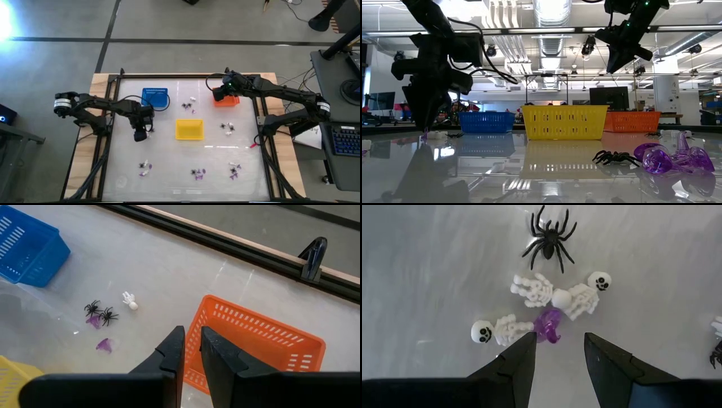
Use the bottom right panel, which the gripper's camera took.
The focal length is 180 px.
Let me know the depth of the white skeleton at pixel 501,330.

107 millimetres

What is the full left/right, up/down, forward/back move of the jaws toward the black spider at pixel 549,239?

7 millimetres to the left, 57 millimetres up, 12 millimetres forward

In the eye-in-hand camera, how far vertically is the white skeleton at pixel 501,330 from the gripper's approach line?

7 millimetres up

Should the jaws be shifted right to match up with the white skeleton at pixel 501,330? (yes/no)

no

